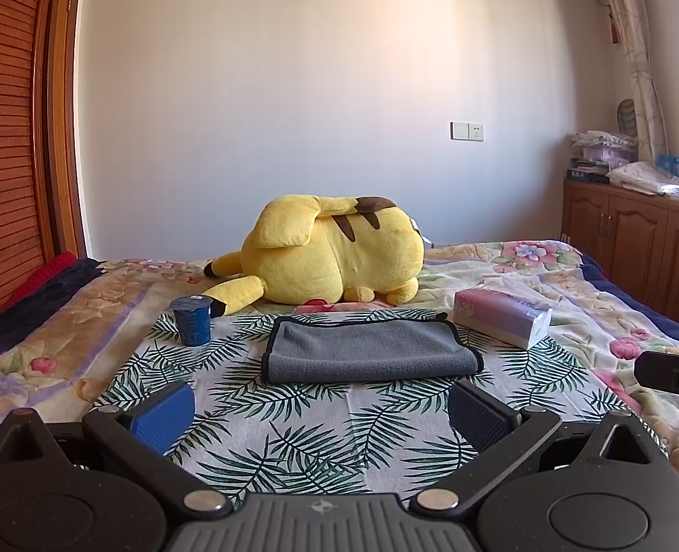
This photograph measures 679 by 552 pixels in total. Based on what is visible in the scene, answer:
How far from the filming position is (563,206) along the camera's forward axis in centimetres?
175.1

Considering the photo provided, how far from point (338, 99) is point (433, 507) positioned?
5.634 ft

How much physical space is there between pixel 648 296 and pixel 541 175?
0.805 m

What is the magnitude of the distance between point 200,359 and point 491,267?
0.764m

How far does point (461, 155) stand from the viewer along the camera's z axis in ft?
5.501

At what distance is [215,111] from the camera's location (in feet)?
5.091

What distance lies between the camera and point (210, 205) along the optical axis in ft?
5.494

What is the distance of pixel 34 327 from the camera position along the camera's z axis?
53.0cm

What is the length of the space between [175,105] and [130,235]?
25.31 inches

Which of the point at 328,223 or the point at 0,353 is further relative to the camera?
the point at 328,223

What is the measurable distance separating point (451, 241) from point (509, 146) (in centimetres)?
54.5

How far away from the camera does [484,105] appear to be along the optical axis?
1.612 metres

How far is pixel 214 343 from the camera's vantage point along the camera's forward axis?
1.837ft

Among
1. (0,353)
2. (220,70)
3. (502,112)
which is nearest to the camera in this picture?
(0,353)

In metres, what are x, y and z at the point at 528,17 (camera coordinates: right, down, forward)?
(0.945, -1.287, 1.477)

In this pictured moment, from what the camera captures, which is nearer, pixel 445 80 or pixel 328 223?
pixel 328 223

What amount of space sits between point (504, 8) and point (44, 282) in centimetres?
210.1

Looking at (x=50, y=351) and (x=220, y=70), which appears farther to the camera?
(x=220, y=70)

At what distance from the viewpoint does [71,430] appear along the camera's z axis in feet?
0.254

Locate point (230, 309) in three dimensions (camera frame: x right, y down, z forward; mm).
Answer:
(-189, 58, 670)

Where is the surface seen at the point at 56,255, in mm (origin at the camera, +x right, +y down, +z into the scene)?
(-674, -57, 769)

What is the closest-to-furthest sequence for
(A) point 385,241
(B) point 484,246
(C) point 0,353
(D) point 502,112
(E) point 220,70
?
(C) point 0,353
(A) point 385,241
(B) point 484,246
(E) point 220,70
(D) point 502,112

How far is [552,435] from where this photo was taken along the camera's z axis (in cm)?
7.6
